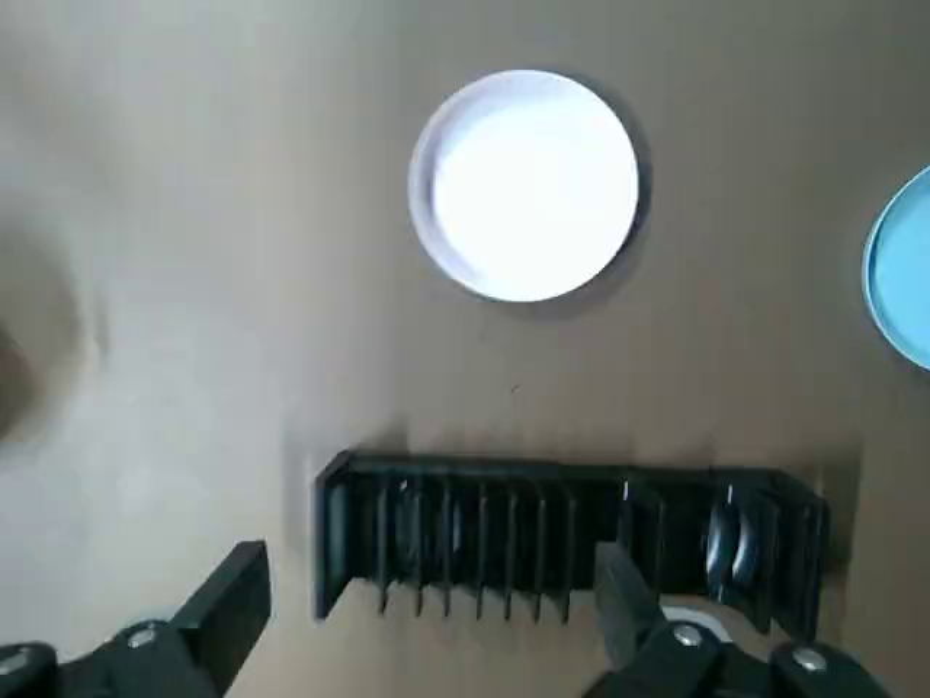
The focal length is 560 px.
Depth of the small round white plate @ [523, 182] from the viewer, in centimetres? Close to 48.2 centimetres.
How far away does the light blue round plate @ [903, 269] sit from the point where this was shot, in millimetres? Looks like 474 millimetres.
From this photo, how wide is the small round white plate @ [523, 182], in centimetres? Just about 19.6 centimetres.
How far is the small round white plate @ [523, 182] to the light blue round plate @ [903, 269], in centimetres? It comes to 33.1 centimetres.
